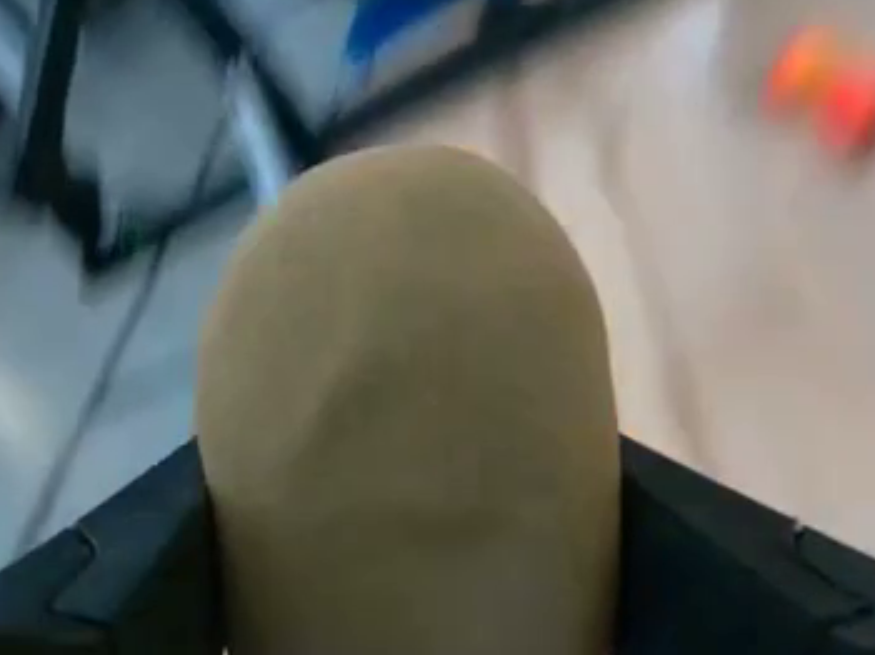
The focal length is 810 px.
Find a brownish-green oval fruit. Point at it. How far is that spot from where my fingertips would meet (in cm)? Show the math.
Where the fingertips would meet: pixel (396, 455), depth ≈ 10.9 cm
Brownish-green oval fruit: pixel (408, 418), depth ≈ 7.8 cm
Forward = object depth - fingertip depth = 7.8 - 10.9 = -3.1 cm
Right of the fingertips ≈ -0.2 cm
Down from the fingertips ≈ -0.9 cm
Distance = √(forward² + right² + down²) = √((-3.1)² + (-0.2)² + (-0.9)²) = 3.2 cm
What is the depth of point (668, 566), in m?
0.077
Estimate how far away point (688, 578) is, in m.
0.074
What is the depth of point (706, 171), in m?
0.405
